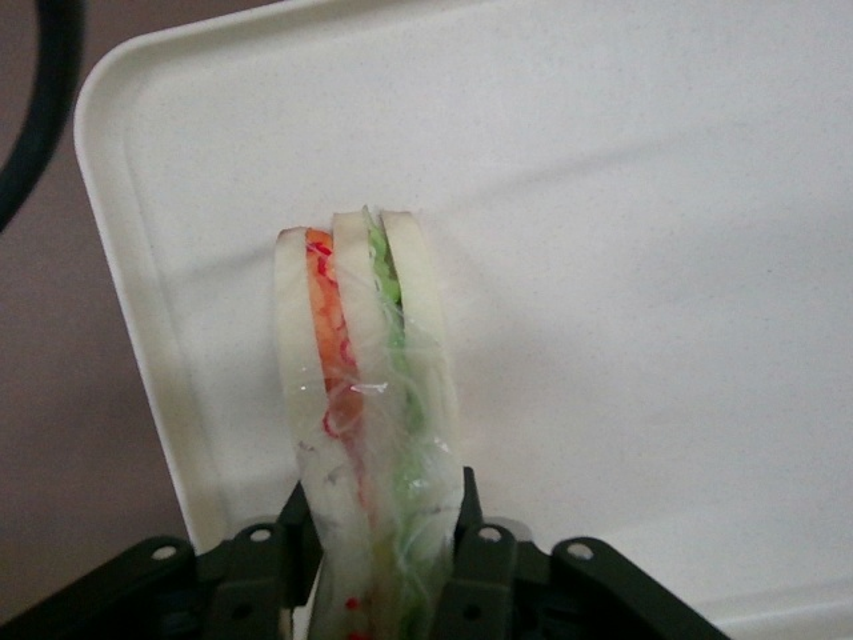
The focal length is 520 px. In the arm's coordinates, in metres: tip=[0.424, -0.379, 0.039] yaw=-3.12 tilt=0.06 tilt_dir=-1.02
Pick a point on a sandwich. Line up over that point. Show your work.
Sandwich: pixel (360, 388)
Where the gripper would land: (391, 492)
Error right in the image ~ -0.003 m
Error up in the image ~ 0.040 m
Image right, in the arm's axes = (cos(yaw), sin(yaw)) = (cos(-3.12), sin(-3.12)) = (-1.000, -0.022)
Image up, in the arm's axes = (-sin(yaw), cos(yaw)) = (0.022, -1.000)
Move = error right * image right + error up * image up = -0.003 * (-1.000, -0.022) + 0.040 * (0.022, -1.000) = (0.004, -0.040) m
New position = tip + move = (0.424, -0.379) + (0.004, -0.040) = (0.428, -0.419) m
Length of the move = sqrt(0.004**2 + (-0.040)**2) = 0.040 m
Lined up already (within 0.02 m)? 0.040 >= 0.02, so no
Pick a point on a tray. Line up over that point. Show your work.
Tray: pixel (640, 267)
Where the gripper would land: (391, 492)
Error right in the image ~ 0.090 m
Error up in the image ~ 0.069 m
Image right, in the arm's axes = (cos(yaw), sin(yaw)) = (cos(-3.12), sin(-3.12)) = (-1.000, -0.022)
Image up, in the arm's axes = (-sin(yaw), cos(yaw)) = (0.022, -1.000)
Move = error right * image right + error up * image up = 0.090 * (-1.000, -0.022) + 0.069 * (0.022, -1.000) = (-0.088, -0.071) m
New position = tip + move = (0.424, -0.379) + (-0.088, -0.071) = (0.336, -0.450) m
Length of the move = sqrt((-0.088)**2 + (-0.071)**2) = 0.113 m
Lined up already (within 0.02 m)? 0.113 >= 0.02, so no
